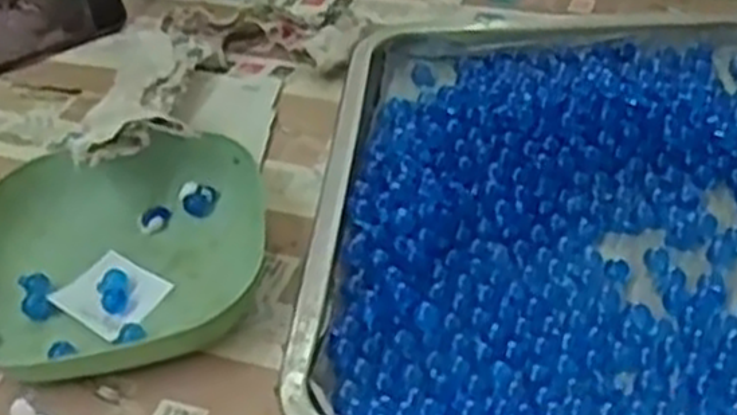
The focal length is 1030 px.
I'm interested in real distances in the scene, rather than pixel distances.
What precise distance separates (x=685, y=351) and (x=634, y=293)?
0.040 m

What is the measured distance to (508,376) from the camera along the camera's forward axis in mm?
437

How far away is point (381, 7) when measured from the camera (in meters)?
0.698

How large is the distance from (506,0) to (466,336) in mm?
311

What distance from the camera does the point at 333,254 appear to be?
1.613 ft

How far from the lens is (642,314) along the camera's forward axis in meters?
0.454

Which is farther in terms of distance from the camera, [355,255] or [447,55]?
[447,55]

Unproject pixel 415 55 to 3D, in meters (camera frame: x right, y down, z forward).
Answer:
(0.029, -0.092, 0.623)

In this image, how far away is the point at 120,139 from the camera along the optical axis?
52.6 centimetres

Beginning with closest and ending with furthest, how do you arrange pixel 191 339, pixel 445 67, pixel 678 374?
pixel 678 374, pixel 191 339, pixel 445 67

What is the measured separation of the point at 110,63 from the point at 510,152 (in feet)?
0.941

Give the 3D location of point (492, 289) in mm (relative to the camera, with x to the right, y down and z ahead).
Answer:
(57, 38, 476)

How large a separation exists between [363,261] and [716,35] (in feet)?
0.874

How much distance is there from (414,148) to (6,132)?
0.255 metres

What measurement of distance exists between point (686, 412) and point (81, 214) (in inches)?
12.44

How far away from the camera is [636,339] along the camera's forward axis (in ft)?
1.459

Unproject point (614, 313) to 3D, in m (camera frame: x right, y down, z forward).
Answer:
(0.110, 0.047, 0.457)

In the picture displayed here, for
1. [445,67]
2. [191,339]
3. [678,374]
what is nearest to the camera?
[678,374]

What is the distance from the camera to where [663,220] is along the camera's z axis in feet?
1.644

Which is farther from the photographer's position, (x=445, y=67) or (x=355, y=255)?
(x=445, y=67)

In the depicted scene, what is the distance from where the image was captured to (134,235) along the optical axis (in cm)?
53.7

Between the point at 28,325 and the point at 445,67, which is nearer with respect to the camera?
the point at 28,325

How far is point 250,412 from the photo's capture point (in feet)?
1.486
